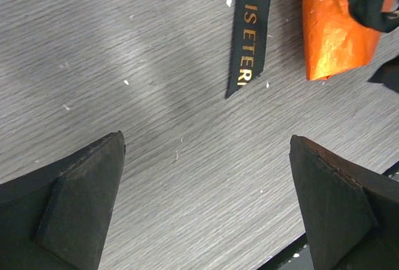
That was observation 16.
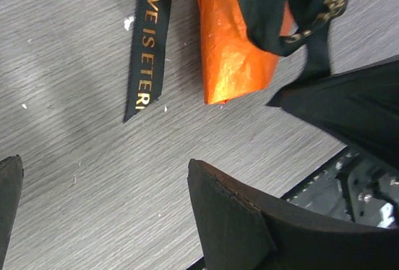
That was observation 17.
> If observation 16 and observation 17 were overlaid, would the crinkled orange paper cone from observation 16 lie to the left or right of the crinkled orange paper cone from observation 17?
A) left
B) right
B
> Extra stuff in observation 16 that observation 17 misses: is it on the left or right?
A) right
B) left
B
